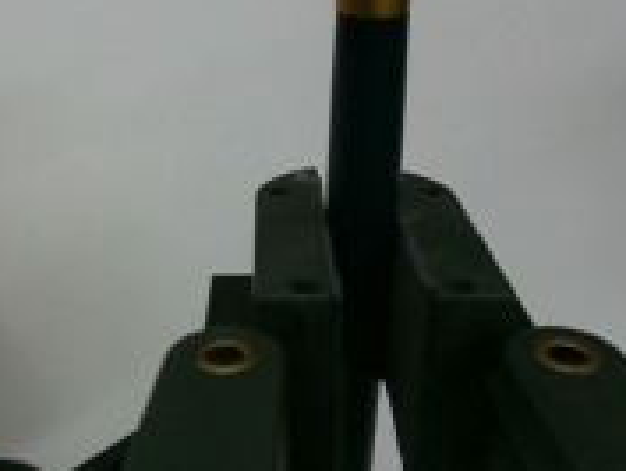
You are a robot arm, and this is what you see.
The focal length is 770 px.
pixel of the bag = not in frame
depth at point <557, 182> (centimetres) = 31.5
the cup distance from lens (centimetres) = not in the image
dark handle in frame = yes
